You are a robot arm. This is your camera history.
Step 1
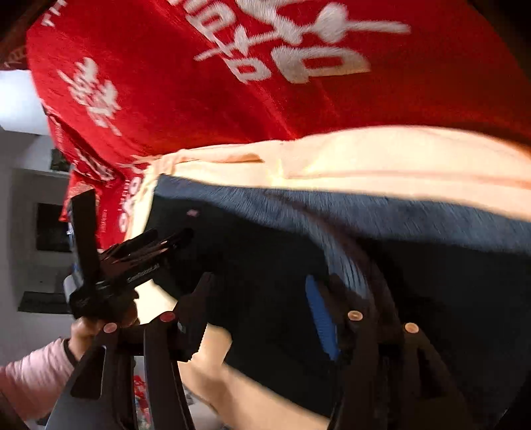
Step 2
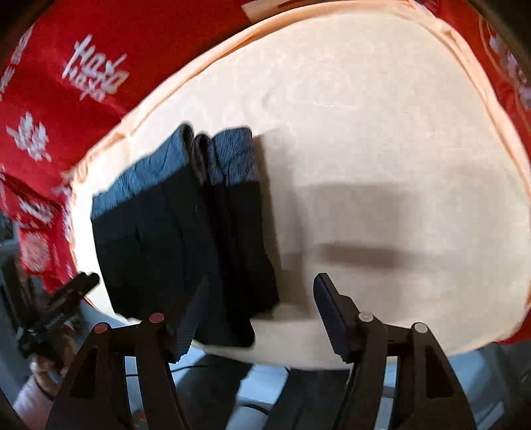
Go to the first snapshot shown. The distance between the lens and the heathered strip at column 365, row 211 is 16.0cm.
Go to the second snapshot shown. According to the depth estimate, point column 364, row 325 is 6.4cm from the camera.
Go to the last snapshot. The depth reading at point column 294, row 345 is 20.2cm.
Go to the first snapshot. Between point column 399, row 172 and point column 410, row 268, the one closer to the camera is point column 410, row 268.
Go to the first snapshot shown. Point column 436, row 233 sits 11.5cm from the camera.
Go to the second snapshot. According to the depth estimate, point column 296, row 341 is 20.1cm from the camera.
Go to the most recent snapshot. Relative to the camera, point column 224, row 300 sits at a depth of 14.8cm.
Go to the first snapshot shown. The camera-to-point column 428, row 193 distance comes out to 12.7cm.
